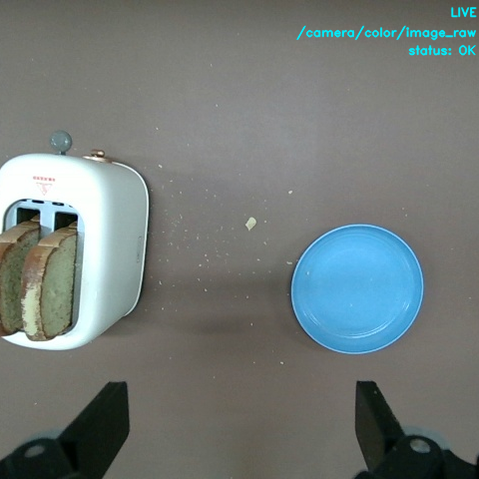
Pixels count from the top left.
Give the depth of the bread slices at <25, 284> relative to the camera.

~13.9in

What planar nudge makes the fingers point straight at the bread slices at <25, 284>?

Left 8.4in / up 0.3in

